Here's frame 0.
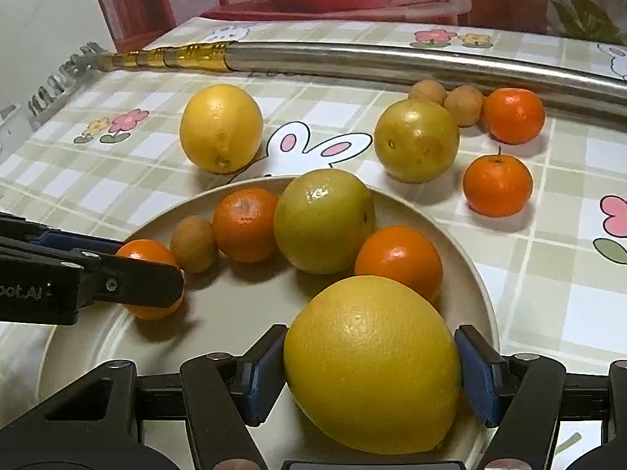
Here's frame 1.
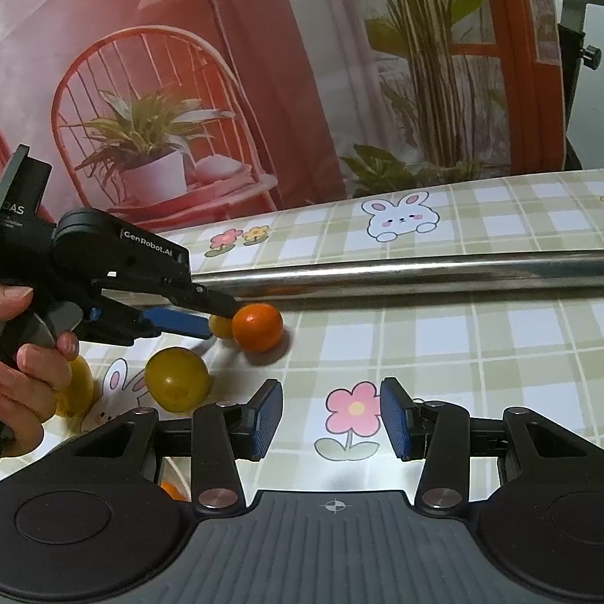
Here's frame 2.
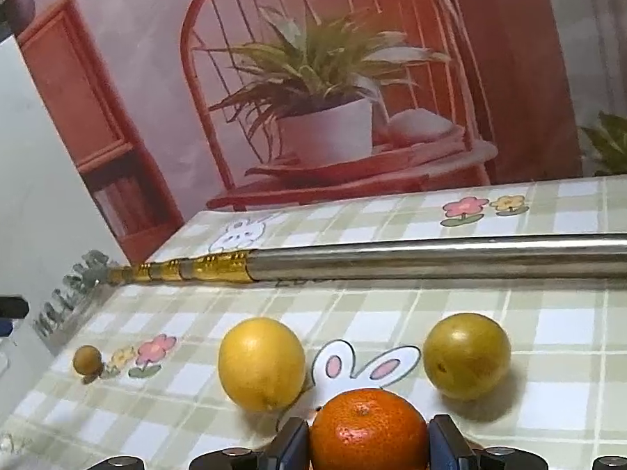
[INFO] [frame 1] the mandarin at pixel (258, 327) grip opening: 40 mm
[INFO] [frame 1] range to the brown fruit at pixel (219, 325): 295 mm
